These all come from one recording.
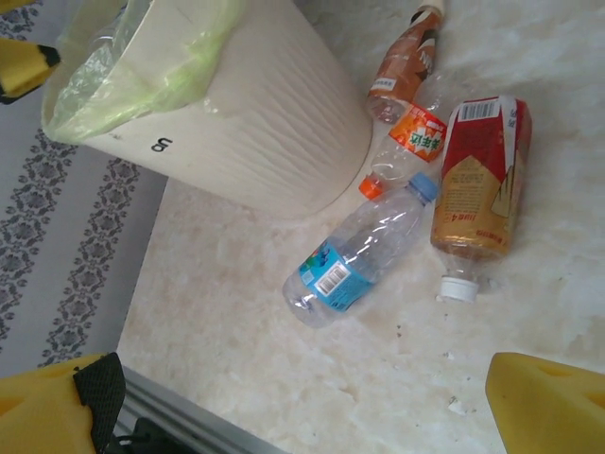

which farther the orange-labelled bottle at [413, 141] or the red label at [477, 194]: The orange-labelled bottle
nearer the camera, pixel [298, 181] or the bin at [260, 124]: The bin at [260, 124]
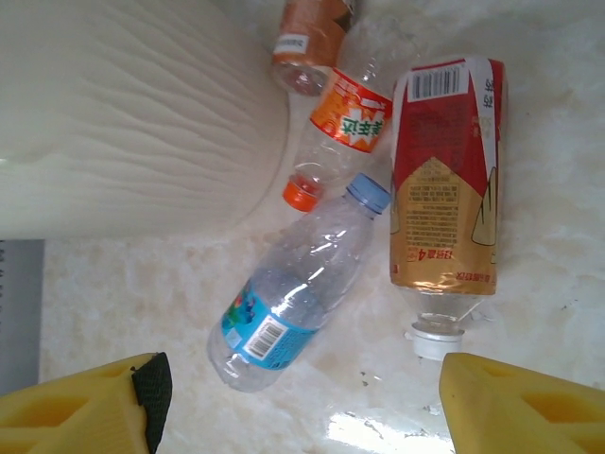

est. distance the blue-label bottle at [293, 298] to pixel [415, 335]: 3.5 inches
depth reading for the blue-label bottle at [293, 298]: 10.8 inches
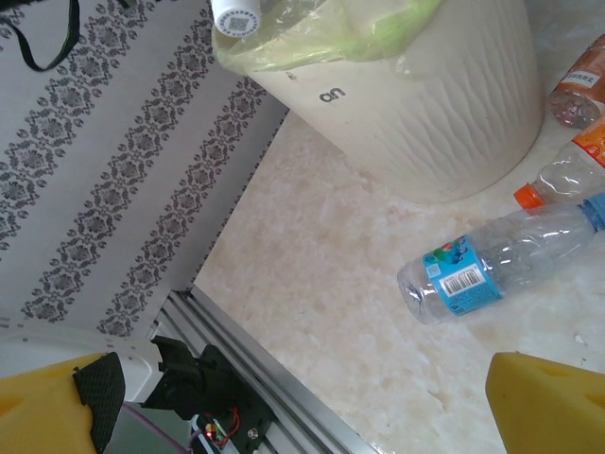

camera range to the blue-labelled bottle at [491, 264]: 13.2 inches
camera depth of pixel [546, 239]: 13.2 inches
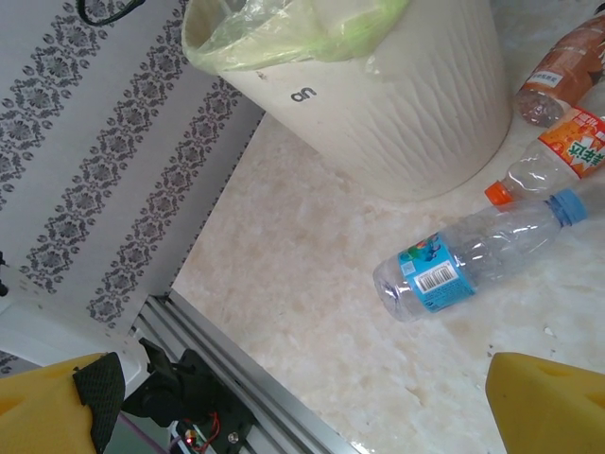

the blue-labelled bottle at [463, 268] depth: 13.4 inches
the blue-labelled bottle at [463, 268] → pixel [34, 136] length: 26.2 inches
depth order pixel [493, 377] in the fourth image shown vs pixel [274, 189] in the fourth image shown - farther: Pixel [274, 189] in the fourth image shown
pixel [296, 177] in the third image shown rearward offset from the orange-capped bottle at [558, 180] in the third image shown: 13.2 inches
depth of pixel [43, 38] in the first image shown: 27.0 inches
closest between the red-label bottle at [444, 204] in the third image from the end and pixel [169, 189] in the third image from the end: The red-label bottle at [444, 204] in the third image from the end
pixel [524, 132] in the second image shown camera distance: 9.8 inches
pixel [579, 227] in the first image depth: 12.3 inches
